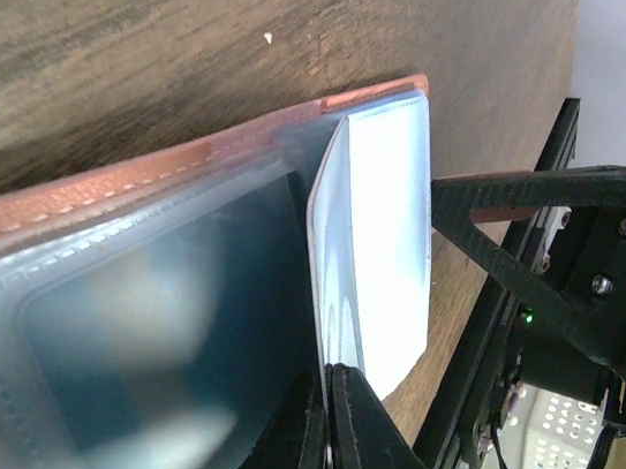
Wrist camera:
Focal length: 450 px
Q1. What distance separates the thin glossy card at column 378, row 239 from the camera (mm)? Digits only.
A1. 133

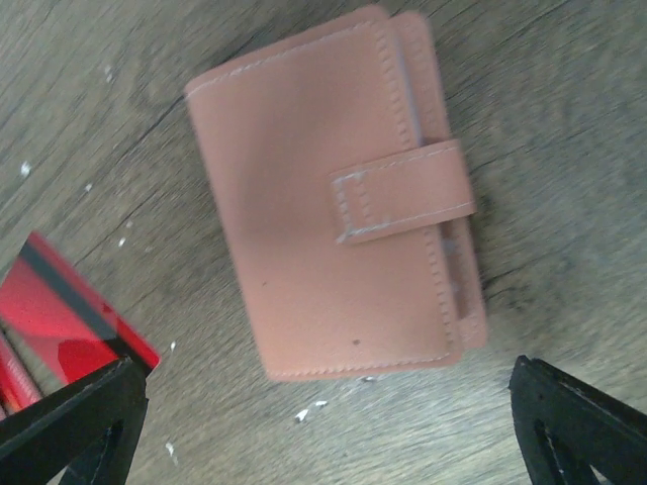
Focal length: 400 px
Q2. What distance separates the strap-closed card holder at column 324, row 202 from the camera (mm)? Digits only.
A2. 119

